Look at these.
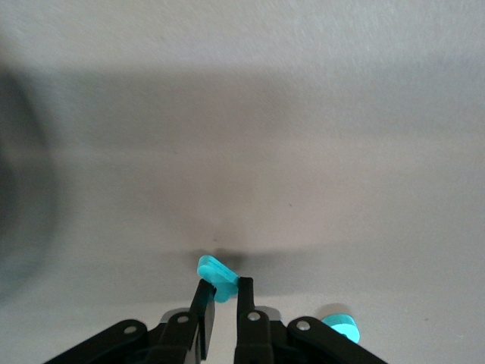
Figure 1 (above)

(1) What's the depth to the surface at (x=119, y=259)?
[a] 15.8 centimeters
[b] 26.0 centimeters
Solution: a
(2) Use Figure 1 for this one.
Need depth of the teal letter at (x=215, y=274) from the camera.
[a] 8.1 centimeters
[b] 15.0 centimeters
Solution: b
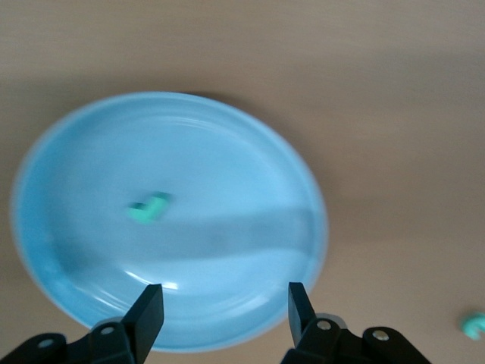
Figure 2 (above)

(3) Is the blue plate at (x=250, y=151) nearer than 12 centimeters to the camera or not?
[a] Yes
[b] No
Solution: b
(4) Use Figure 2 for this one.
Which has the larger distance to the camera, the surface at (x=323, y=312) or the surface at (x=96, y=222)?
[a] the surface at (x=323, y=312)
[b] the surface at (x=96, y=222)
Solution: a
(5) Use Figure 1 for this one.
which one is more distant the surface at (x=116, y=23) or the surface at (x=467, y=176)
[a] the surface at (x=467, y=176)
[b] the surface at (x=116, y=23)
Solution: a
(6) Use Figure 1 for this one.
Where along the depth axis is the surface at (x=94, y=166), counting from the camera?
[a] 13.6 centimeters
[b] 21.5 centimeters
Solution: a
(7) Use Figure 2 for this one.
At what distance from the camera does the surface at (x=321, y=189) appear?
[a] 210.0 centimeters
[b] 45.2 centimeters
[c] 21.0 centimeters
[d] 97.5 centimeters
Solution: c
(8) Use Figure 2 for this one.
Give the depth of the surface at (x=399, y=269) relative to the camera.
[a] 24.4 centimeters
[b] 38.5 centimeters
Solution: a
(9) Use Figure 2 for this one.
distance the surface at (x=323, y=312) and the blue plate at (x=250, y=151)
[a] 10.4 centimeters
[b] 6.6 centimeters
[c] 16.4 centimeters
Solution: c
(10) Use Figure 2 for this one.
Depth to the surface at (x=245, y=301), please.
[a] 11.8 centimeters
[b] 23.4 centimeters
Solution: b
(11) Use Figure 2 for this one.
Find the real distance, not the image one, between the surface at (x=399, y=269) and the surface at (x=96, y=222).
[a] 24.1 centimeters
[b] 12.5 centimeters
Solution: a
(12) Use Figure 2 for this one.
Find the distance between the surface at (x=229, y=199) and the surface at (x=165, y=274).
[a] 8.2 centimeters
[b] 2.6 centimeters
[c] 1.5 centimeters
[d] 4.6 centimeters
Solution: a
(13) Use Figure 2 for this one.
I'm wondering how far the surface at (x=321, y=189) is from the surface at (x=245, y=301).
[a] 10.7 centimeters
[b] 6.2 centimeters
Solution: a
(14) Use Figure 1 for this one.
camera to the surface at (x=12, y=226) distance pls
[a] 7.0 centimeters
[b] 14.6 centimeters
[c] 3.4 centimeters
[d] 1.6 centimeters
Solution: b
